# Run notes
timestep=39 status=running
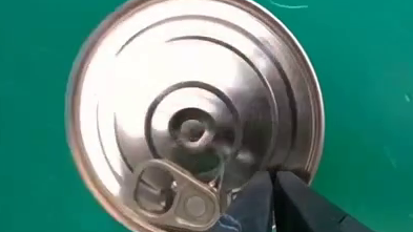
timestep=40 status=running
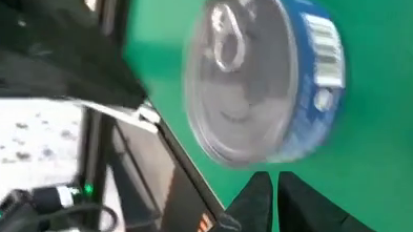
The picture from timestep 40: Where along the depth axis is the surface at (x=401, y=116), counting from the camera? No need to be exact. approx. 12 centimetres
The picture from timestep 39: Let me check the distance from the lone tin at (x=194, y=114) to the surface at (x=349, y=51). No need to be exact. approx. 7 centimetres
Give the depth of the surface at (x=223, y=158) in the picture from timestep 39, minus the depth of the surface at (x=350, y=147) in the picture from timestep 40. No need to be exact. -2 centimetres
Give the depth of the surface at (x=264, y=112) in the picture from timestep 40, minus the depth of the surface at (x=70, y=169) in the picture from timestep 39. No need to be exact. -5 centimetres
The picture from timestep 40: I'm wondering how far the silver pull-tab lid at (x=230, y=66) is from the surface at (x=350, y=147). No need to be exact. approx. 6 centimetres
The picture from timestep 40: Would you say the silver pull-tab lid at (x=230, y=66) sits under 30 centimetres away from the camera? yes
